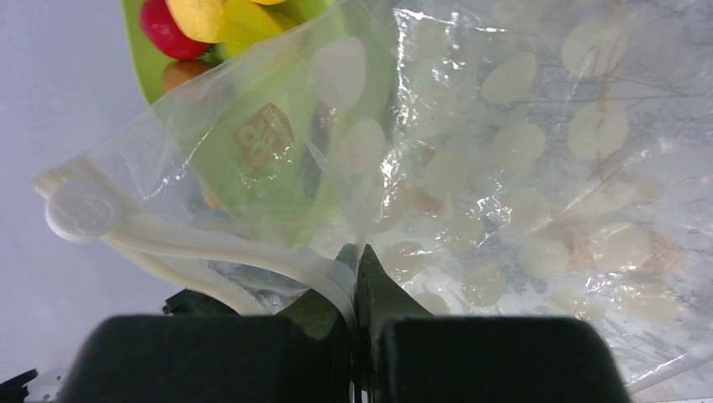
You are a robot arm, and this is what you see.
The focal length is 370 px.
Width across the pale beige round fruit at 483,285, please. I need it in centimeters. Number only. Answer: 3.3
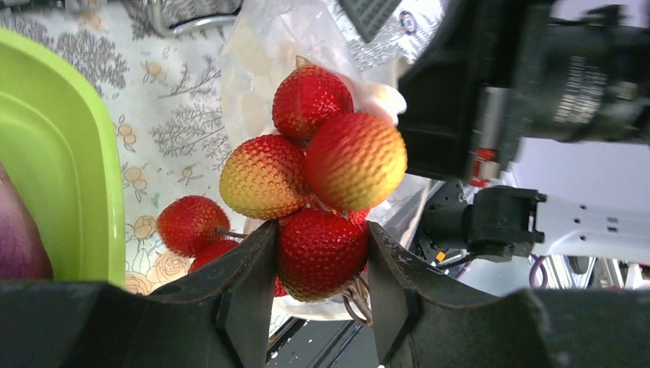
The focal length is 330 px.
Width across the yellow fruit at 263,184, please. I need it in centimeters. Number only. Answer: 3.4
